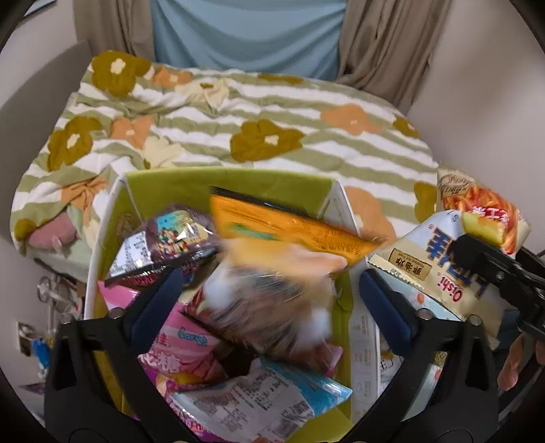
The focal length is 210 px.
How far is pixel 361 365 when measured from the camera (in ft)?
0.475

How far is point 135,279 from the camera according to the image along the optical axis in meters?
0.144

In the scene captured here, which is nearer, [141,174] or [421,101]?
[141,174]

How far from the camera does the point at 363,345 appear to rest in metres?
0.152

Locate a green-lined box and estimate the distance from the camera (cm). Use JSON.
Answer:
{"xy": [191, 180], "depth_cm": 21.3}

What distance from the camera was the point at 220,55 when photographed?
104.4 cm

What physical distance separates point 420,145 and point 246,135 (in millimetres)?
840

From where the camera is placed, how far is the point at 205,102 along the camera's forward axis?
730mm

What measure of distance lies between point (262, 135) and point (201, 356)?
26.21 inches

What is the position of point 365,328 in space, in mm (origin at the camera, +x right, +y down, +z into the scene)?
(85, 108, 156)

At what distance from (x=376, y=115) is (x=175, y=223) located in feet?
3.395

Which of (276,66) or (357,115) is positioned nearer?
(357,115)

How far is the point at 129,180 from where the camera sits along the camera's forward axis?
0.189 metres

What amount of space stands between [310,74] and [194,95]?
2.864 ft

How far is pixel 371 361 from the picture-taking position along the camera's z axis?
13.6cm

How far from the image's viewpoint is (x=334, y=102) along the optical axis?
0.841 meters

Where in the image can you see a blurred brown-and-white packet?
(269,307)

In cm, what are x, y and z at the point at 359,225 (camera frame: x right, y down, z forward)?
(24.6, 4.5, 55.2)

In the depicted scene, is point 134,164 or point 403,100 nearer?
point 134,164
